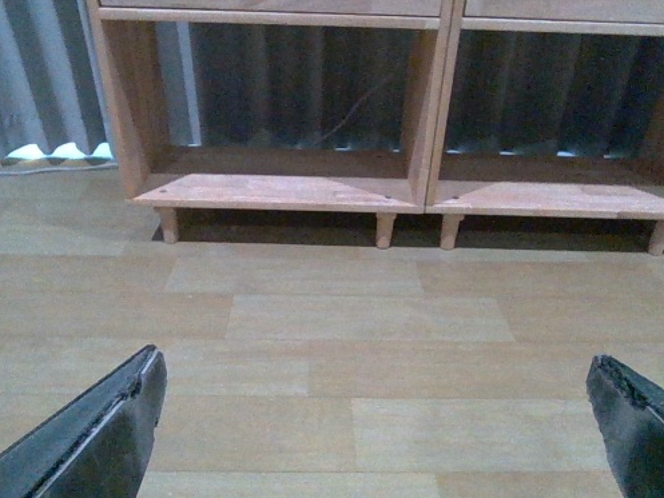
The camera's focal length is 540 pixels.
Is there a wood-pattern floor in this image? Format: JSON
Answer: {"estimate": true}
Let me know the depth of the spot at pixel <186, 443>. (in mm) A rough figure will do. Format: JSON
Answer: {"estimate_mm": 732}
Need depth of the spot at pixel <393, 434> from the camera. (in mm) A rough figure will do. Format: JSON
Answer: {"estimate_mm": 758}
